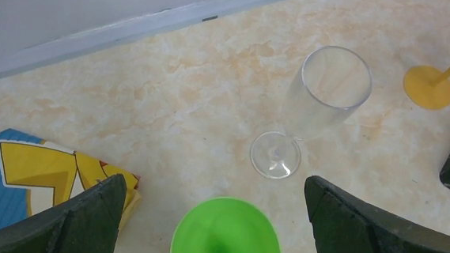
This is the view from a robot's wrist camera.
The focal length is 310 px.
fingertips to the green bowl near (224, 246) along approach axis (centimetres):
2.1
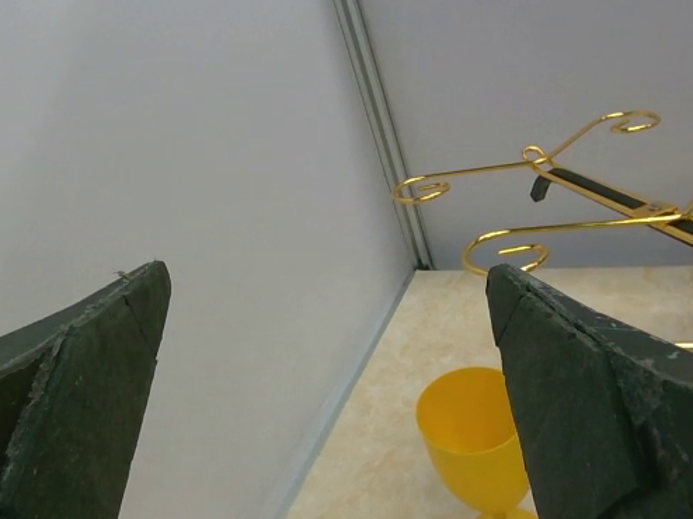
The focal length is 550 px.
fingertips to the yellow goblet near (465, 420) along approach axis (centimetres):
7.2
